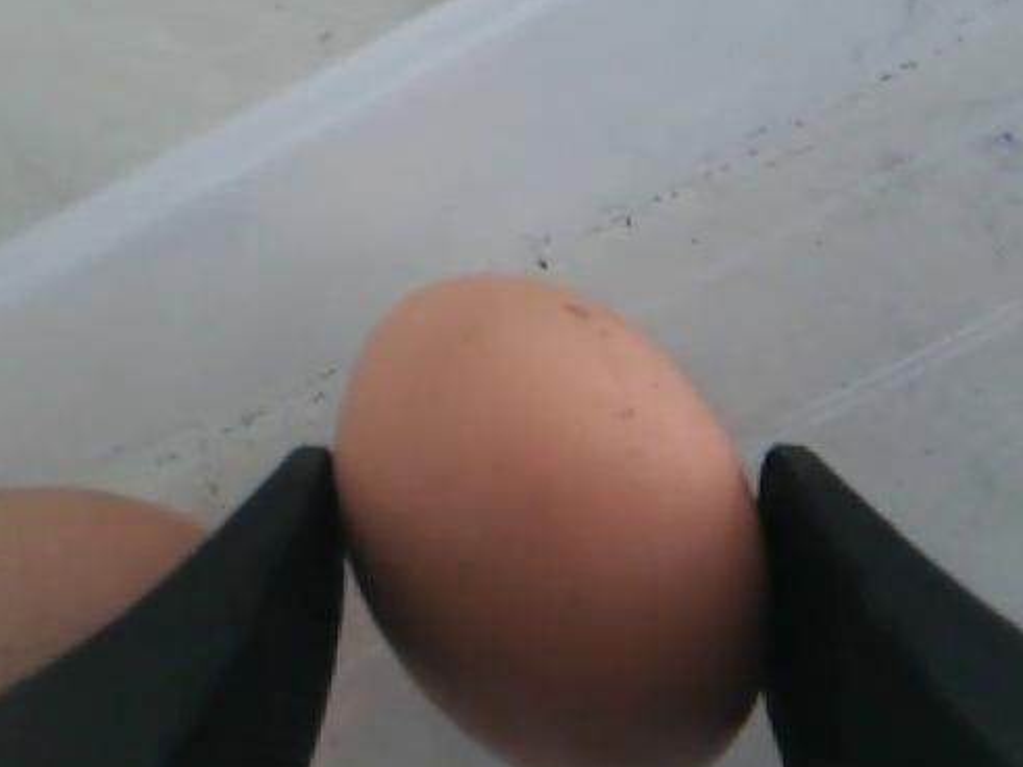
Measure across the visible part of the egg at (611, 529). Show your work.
True span ≈ 4.2 cm
Opposite edges: (348, 529), (759, 529)
Apparent span = 759 − 348 = 411 px
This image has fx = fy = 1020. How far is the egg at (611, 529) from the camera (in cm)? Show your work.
Depth = focal length × true span ÷ apparent span = 1020 × 4.2 ÷ 411 = 10.4 cm
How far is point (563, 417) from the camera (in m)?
0.098
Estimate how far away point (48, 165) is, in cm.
17.5
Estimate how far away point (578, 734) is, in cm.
9.7
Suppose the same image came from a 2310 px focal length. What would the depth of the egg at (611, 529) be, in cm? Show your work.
Depth = focal length × true span ÷ apparent span = 2310 × 4.2 ÷ 411 = 23.6 cm
